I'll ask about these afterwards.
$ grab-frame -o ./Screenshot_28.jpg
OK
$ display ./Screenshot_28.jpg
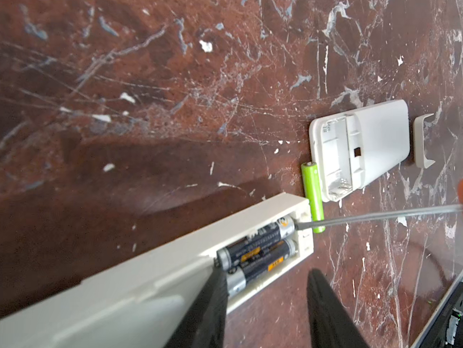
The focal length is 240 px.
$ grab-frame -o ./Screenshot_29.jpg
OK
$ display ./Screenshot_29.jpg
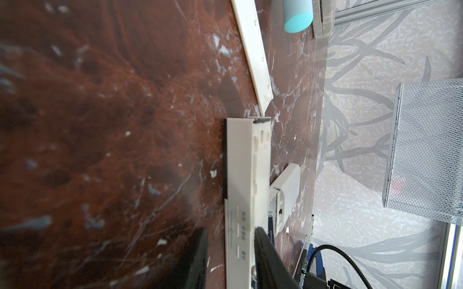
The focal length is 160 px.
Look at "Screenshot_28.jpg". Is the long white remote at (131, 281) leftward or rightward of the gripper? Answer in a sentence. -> I'm going with left.
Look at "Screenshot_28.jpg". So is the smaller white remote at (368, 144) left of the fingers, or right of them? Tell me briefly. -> right
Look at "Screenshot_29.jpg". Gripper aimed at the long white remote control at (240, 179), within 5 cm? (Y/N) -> Y
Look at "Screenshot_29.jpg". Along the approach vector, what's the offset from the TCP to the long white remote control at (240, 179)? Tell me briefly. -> 1.6 cm or so.
